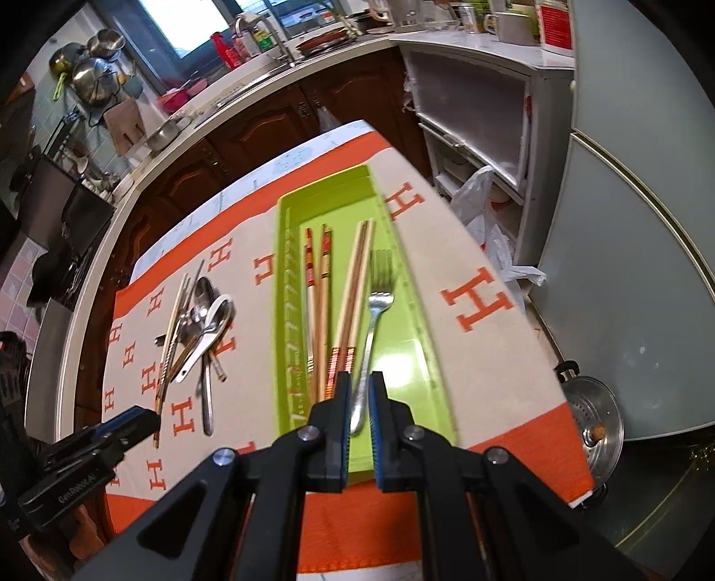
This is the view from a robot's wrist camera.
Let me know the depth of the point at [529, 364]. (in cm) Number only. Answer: 17.1
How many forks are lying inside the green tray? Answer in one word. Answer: One
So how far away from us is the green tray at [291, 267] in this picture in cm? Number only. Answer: 27.1
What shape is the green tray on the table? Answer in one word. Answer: Rectangular
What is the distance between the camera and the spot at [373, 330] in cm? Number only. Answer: 23.5
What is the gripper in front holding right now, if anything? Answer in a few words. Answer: Nothing, it's empty
